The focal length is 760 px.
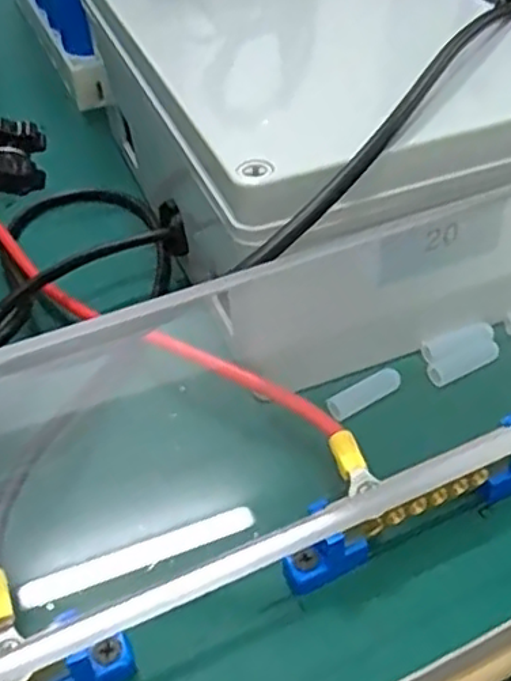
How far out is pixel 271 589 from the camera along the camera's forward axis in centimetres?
23.8

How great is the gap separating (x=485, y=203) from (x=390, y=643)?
5.80 inches

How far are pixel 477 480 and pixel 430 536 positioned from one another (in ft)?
0.079

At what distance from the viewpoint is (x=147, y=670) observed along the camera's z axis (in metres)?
0.222

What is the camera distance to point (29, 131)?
0.880 feet

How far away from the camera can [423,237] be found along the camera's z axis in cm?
26.0

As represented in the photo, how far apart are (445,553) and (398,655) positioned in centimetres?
3.8

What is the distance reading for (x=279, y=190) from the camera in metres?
0.228

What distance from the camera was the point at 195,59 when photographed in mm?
446

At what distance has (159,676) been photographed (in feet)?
0.726

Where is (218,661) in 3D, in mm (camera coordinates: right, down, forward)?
(-11, 93, 223)

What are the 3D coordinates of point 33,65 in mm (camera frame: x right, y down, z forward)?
(-167, -207, 577)

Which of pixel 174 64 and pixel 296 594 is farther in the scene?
pixel 174 64

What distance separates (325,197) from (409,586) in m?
0.122

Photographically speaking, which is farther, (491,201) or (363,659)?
(491,201)

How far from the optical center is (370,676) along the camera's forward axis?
21.6cm

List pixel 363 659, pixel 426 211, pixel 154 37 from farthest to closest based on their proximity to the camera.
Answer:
1. pixel 154 37
2. pixel 426 211
3. pixel 363 659

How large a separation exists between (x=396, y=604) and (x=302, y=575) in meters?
0.030

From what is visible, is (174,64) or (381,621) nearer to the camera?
(381,621)

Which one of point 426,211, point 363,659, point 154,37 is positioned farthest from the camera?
point 154,37

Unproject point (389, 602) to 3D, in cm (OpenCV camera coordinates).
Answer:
(4.1, 8.0, 23.2)

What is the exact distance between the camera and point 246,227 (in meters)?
0.234

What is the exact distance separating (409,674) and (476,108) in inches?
6.90
